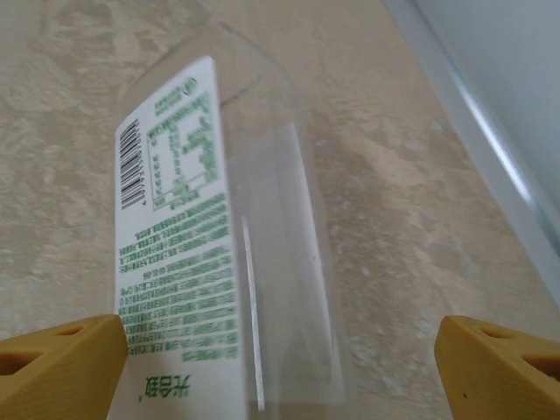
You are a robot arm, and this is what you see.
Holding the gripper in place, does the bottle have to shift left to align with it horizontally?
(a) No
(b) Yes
a
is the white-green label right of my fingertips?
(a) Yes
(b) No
b
